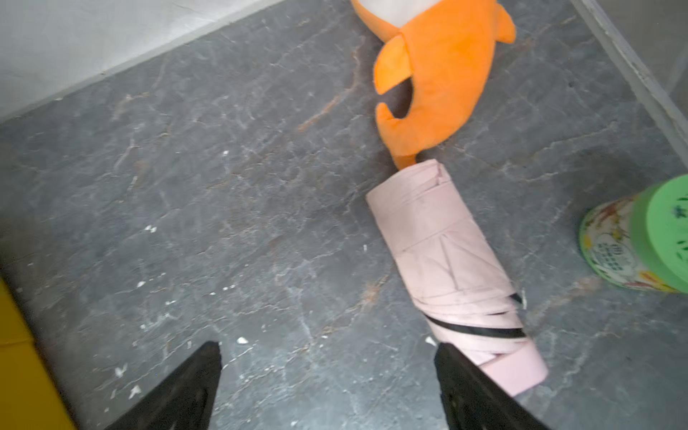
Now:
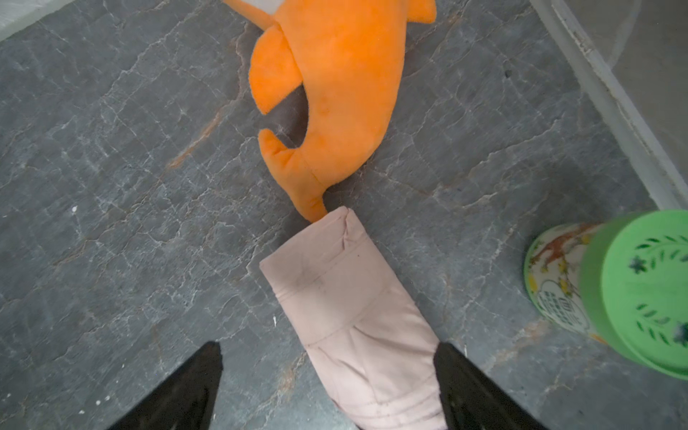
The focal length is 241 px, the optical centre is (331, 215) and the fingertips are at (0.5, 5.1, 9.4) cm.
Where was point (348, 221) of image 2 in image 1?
[441, 168]
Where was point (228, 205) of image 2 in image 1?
[337, 160]
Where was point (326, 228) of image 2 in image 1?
[423, 169]
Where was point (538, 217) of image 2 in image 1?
[594, 195]
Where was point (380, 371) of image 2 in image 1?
[463, 268]
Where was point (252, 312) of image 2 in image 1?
[348, 239]
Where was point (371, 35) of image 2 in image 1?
[473, 43]
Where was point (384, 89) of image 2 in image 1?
[477, 80]
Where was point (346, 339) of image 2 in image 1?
[438, 242]
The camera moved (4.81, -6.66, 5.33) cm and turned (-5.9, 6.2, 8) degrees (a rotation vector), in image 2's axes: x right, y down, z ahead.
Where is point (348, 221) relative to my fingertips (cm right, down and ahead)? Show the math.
Same point in image 1: (441, 168)
Lens distortion: small
With the camera's turn undone = (441, 168) rotated by (5.9, -6.2, -8) degrees = (404, 131)
Shift in y = 131 - 221 = -90 px
Pixels from centre = 131 - 215 = -84 px
Depth = (focal length × move down - pixels from centre × move ahead) / shift = (241 × (-6.66) - (-84) × 5.33) / (-90) = (-1605.06 - (-447.72)) / (-90) = -1157.34 / (-90) = 12.9 cm
Right of the camera = (x - centre x) × depth / focal length = (348 - 331) × 12.9 / 241 = 0.9 cm
Down from the camera = (y - centre y) × depth / focal length = (221 - 215) × 12.9 / 241 = 0.3 cm
From the fingertips = (right, down, depth) - fingertips = (0.9, 0.3, 12.9) - (0.5, 5.1, 9.4) = (0.4, -4.8, 3.5) cm
Between the fingers? no
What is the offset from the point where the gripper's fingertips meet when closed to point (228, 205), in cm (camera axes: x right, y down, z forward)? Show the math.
Same point in image 1: (337, 160)
Lens distortion: small
With the camera's turn undone = (337, 160) rotated by (5.9, -6.2, -8) degrees = (301, 134)
Shift in x = 301 - 228 = 73 px
Pixels from centre = 301 - 331 = -30 px
Depth = (focal length × move right - pixels from centre × move ahead) / shift = (241 × 4.81 - (-30) × 5.33) / 73 = (1159.21 - (-159.9)) / 73 = 1319.11 / 73 = 18.1 cm
Right of the camera = (x - centre x) × depth / focal length = (228 - 331) × 18.1 / 241 = -7.7 cm
Down from the camera = (y - centre y) × depth / focal length = (205 - 215) × 18.1 / 241 = -0.8 cm
From the fingertips = (right, down, depth) - fingertips = (-7.7, -0.8, 18.1) - (0.5, 5.1, 9.4) = (-8.2, -5.9, 8.7) cm
Between the fingers? no
